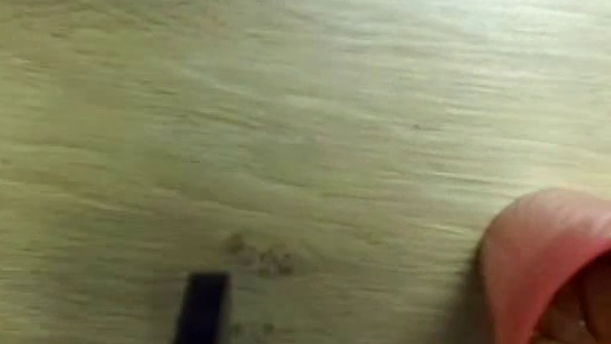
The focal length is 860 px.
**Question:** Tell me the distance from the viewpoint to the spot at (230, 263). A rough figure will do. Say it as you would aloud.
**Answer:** Three hundred five millimetres.

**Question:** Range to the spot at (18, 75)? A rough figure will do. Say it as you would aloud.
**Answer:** Two hundred ninety-nine millimetres.

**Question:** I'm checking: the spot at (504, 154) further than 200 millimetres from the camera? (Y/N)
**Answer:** Y.

